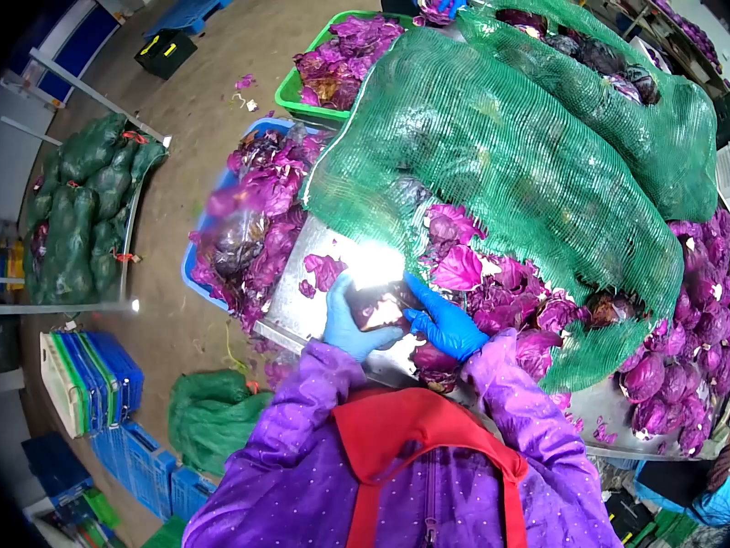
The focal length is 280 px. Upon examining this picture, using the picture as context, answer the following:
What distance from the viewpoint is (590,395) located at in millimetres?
450

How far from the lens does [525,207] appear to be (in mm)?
422

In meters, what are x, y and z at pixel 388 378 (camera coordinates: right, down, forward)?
(0.044, 0.198, 0.509)

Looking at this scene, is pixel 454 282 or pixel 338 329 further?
pixel 454 282

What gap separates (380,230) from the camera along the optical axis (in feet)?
1.629

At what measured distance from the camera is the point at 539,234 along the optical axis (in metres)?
0.443

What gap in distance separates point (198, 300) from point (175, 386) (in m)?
0.493

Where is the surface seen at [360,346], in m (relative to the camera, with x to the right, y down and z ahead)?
(-0.007, 0.104, 0.397)

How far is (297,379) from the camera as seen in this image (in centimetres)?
38.1

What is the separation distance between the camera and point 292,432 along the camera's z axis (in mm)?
326

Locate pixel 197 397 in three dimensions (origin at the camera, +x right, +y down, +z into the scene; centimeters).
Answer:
(-89.3, 63.8, 118.5)

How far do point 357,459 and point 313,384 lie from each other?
0.520ft

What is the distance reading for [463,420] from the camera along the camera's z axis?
0.860ft

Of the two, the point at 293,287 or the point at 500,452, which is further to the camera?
the point at 293,287

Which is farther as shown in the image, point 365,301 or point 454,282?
point 454,282

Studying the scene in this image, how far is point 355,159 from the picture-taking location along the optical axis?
1.416 ft

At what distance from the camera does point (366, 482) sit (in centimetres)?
19.0

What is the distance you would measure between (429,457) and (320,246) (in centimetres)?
40.6

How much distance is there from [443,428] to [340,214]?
0.378 m

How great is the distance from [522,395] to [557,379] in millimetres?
237

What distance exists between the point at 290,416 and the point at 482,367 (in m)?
0.264
